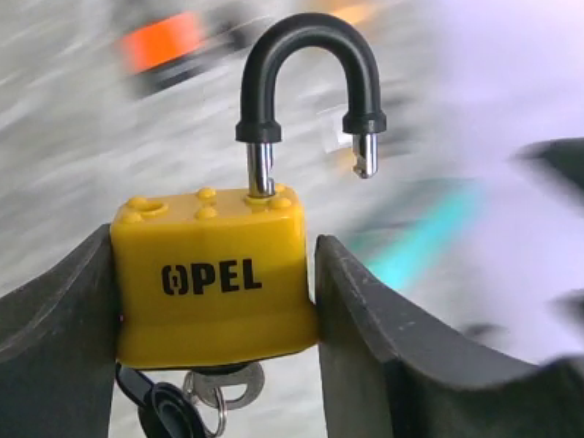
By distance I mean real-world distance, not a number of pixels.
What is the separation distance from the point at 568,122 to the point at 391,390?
2.071ft

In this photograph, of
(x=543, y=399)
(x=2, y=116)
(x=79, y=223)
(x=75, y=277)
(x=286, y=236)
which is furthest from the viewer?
(x=79, y=223)

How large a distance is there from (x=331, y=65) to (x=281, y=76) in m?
0.071

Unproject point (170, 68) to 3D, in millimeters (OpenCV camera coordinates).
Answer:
(-82, -101, 374)

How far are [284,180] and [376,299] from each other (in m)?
0.398

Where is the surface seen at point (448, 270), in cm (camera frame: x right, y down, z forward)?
(18.9, 6.1, 71.9)

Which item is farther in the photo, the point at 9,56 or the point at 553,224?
the point at 553,224

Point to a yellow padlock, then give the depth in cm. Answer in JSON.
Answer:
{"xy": [211, 286], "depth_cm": 12.4}

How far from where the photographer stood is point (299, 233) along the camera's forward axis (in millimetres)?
128

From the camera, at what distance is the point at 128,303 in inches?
4.88

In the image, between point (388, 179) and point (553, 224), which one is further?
point (553, 224)

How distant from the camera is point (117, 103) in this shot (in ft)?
1.220

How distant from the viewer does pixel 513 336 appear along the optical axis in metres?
0.752

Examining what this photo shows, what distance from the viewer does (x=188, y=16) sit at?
0.409 metres

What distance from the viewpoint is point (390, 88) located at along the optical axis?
1.983 feet

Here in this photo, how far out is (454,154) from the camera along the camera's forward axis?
0.712 meters

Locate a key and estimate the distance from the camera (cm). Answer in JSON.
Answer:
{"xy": [210, 383], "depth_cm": 14.1}

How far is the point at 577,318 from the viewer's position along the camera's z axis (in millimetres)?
236

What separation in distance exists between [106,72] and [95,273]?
0.288m
